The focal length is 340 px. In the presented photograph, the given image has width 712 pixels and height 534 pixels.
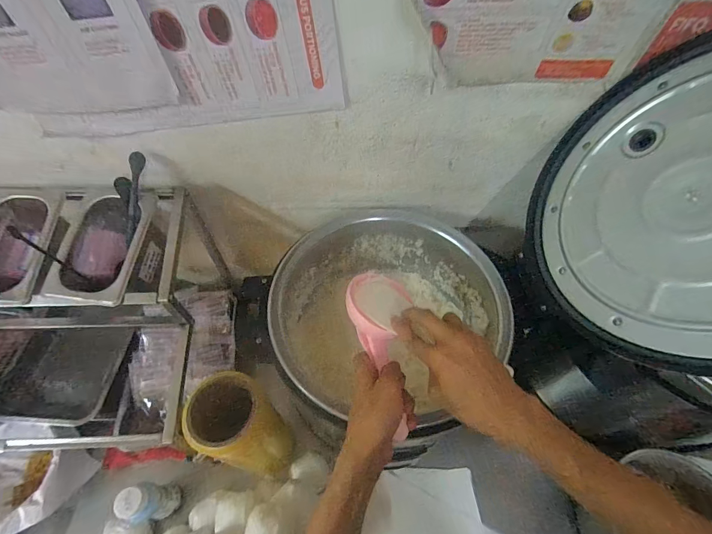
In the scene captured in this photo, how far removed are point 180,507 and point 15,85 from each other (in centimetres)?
71.6

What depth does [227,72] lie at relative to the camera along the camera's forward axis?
42.2cm

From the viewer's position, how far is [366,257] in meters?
0.682

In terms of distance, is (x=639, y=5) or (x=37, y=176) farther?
(x=37, y=176)

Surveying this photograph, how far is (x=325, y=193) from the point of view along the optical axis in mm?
607

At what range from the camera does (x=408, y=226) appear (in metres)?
0.601

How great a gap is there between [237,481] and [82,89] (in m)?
0.691

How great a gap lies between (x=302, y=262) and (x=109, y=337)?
61.5cm

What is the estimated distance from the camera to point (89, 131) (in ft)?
1.580

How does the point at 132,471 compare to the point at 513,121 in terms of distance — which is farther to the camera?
the point at 132,471

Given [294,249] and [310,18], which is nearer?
[310,18]

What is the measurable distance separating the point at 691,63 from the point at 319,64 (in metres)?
0.429

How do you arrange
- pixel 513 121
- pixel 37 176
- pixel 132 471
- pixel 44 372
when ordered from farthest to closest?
1. pixel 44 372
2. pixel 132 471
3. pixel 37 176
4. pixel 513 121

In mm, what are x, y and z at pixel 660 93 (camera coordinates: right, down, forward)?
(366, -208, 409)

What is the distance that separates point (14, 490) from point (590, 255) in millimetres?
1050

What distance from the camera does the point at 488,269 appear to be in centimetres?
53.3

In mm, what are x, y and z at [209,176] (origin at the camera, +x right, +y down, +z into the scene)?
(-246, -152, 571)

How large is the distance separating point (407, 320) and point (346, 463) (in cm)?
16.3

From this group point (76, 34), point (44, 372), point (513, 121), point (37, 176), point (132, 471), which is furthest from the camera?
point (44, 372)

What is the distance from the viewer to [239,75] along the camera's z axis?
42.6 cm

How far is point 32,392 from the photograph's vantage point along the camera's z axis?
27.65 inches

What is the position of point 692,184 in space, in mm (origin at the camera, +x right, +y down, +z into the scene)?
(357, -87, 362)

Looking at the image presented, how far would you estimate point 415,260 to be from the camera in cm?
66.4
